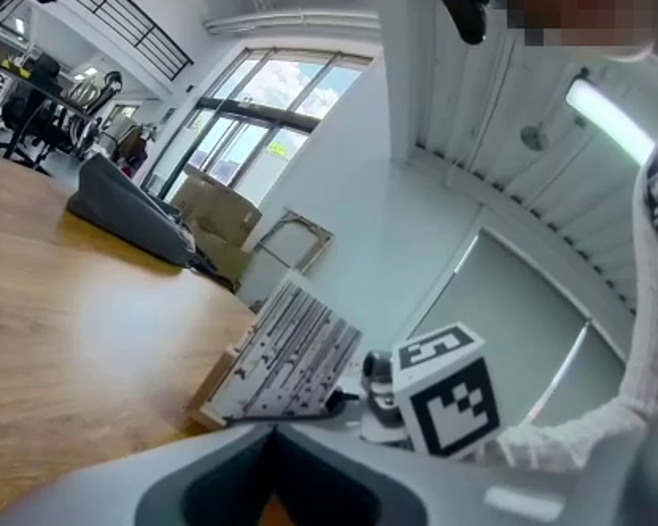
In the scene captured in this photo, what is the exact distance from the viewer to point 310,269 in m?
2.66

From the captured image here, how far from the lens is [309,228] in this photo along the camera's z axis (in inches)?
107.84

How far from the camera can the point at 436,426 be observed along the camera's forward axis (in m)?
0.12

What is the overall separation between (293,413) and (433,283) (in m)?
2.54

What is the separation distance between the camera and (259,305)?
95.26 inches

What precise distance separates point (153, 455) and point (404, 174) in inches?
121.11

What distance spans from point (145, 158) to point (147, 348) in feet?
17.11

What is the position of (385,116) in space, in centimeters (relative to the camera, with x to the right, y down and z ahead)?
(77.3, -185.3, 299.2)

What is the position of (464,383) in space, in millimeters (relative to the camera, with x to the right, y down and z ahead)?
(81, 65, 125)

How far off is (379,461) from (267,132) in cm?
420.5

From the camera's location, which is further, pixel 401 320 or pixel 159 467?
pixel 401 320

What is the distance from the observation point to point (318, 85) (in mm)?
3649

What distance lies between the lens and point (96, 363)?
0.12 meters

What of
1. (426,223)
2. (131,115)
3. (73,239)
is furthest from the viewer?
(131,115)

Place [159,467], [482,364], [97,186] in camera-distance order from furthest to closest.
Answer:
1. [97,186]
2. [482,364]
3. [159,467]

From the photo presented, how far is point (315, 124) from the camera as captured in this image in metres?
3.40

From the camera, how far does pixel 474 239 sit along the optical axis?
8.298ft

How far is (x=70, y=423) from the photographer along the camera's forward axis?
0.219ft

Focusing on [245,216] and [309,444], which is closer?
[309,444]

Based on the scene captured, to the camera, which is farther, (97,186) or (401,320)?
(401,320)

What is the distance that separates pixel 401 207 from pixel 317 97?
2.35 metres

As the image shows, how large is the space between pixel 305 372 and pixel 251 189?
11.726 feet

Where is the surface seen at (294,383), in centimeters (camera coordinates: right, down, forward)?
(-2.4, 9.5, 17.2)
